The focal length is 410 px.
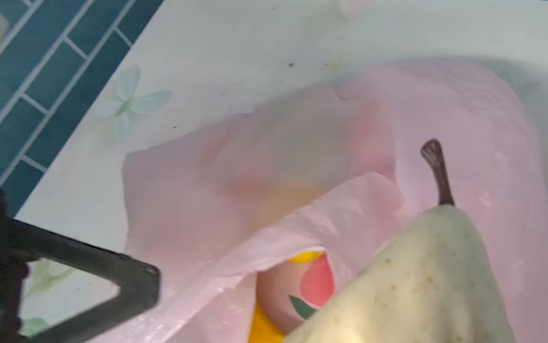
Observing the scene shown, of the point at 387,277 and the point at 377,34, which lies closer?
the point at 387,277

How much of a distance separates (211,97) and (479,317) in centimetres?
51.5

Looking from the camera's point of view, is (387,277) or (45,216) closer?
(387,277)

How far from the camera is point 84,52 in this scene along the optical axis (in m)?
0.70

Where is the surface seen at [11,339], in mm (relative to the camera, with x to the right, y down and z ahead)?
(-95, 61, 178)

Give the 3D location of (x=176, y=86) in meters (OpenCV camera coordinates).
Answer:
(-0.115, -0.097, 0.596)

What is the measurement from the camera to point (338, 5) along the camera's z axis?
0.54m

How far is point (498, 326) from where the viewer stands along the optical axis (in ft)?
0.21

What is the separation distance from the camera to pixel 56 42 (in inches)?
26.46

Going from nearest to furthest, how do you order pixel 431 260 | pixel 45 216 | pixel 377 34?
pixel 431 260 < pixel 377 34 < pixel 45 216

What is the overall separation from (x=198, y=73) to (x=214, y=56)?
1.15 inches

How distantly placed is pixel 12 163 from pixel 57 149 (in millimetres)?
56

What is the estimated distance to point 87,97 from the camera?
0.71 metres

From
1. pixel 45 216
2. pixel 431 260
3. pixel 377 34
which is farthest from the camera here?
pixel 45 216

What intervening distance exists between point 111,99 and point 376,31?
371 millimetres

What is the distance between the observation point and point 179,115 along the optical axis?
0.56 meters

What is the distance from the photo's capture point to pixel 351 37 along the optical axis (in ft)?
1.65

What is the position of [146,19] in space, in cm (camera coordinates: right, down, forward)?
(-18.8, -22.0, 76.4)

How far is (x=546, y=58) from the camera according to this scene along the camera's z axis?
1.211ft

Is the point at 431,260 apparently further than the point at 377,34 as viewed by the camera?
No

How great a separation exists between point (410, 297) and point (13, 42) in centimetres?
68.0

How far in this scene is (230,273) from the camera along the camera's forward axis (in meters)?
0.21
